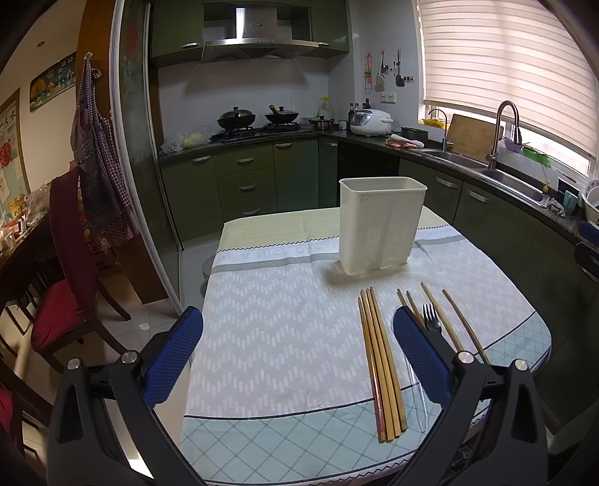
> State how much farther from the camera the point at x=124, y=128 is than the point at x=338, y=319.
about 411 millimeters
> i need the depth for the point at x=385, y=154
about 1192 millimeters
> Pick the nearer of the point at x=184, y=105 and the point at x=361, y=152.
the point at x=361, y=152
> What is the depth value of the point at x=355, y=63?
about 1625 millimeters
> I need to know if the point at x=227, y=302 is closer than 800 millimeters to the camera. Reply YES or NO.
YES
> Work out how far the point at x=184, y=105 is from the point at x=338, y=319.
about 2187 millimeters
